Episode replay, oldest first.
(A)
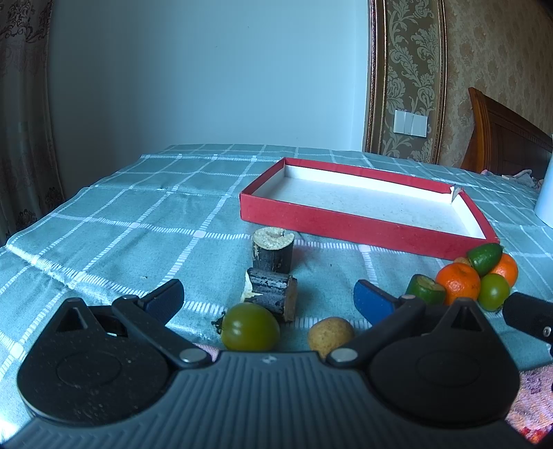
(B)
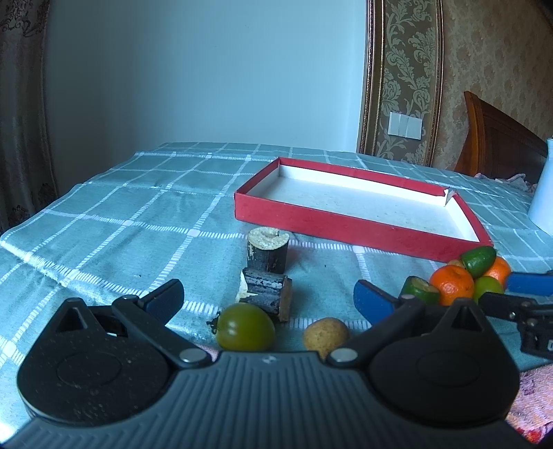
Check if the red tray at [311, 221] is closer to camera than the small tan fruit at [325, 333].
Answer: nope
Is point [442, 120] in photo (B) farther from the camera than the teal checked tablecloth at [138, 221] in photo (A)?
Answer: yep
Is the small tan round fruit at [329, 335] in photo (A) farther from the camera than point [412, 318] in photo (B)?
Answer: yep
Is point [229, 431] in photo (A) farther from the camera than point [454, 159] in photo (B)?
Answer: nope
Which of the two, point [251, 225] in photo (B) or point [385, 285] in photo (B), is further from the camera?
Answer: point [251, 225] in photo (B)
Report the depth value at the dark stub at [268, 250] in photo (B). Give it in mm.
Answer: 203 millimeters
